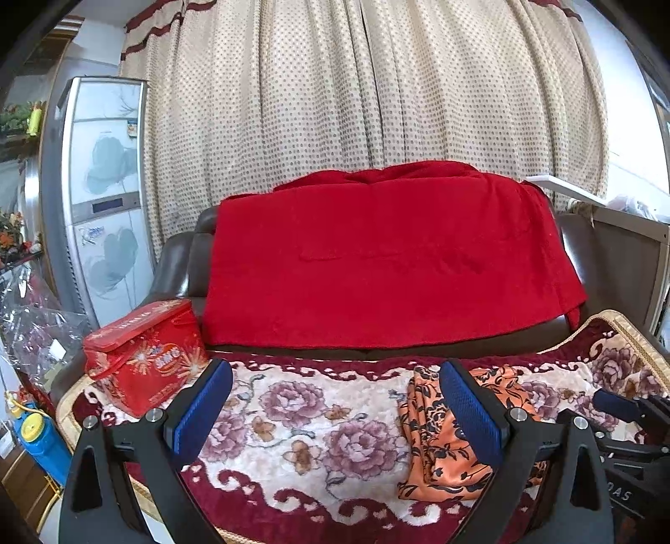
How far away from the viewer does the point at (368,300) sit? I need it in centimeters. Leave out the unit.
68.9
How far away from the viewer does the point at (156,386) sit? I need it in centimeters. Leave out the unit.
46.9
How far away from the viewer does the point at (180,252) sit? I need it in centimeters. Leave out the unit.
99.2
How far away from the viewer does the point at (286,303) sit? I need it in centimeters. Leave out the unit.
72.9
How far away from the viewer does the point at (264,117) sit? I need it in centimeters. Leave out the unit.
88.6
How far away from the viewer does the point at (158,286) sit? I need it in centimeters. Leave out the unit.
96.8
